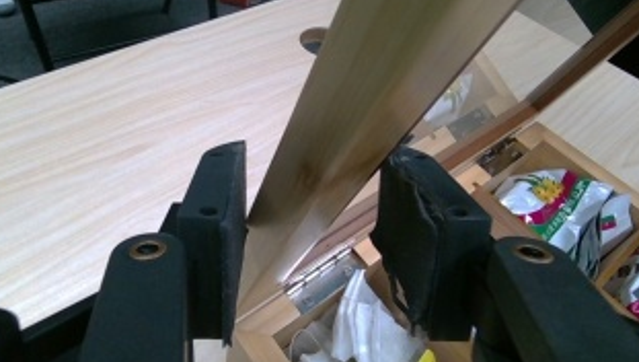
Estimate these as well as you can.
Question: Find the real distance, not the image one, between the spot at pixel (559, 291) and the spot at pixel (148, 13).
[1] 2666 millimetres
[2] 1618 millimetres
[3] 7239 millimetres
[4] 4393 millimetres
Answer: 2

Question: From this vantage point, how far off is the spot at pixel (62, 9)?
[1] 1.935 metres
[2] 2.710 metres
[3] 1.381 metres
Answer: 3

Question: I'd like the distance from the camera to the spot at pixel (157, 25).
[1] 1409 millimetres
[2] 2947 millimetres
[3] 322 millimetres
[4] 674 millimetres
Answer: 1

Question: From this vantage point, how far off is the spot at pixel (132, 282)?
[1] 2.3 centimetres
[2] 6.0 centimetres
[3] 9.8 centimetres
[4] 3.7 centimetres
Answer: 2

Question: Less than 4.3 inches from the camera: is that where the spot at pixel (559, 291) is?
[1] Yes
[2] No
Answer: 1

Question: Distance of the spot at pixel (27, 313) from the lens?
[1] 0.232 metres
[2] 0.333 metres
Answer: 1

